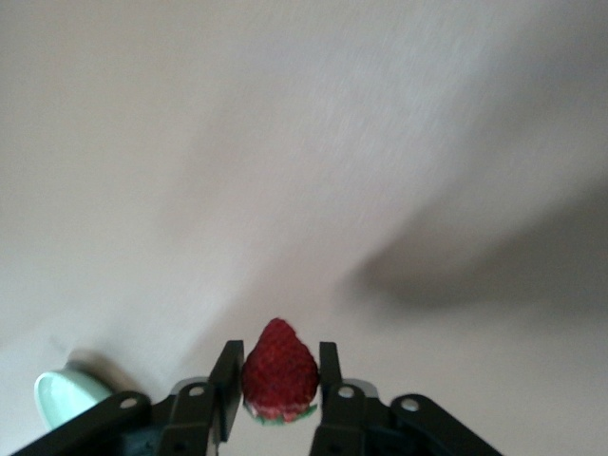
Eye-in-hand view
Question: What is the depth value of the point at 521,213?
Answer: 15.6 cm.

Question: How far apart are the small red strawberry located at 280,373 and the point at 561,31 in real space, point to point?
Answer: 15.9 cm.

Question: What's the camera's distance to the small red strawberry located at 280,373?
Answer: 13.4 cm.

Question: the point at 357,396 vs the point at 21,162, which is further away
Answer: The point at 21,162.

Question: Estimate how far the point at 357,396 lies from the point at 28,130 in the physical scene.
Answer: 35.6 cm.

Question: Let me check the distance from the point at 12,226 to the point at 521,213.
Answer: 47.8 cm.

